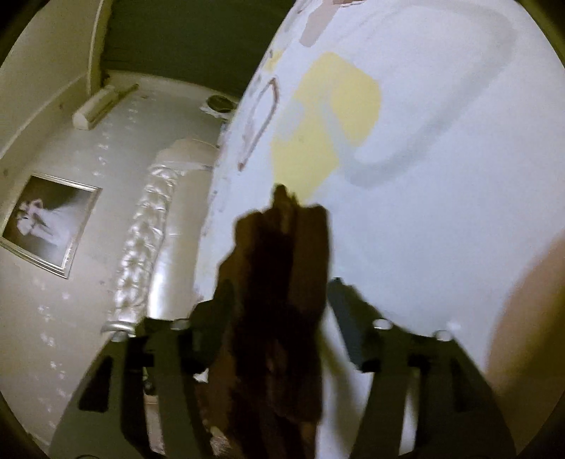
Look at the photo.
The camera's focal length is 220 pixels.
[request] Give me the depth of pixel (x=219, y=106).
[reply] 229.8 cm
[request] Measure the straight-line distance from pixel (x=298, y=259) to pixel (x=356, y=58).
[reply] 19.1 cm
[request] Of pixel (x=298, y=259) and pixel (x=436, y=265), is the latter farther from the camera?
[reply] No
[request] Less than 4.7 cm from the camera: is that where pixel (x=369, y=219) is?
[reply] No
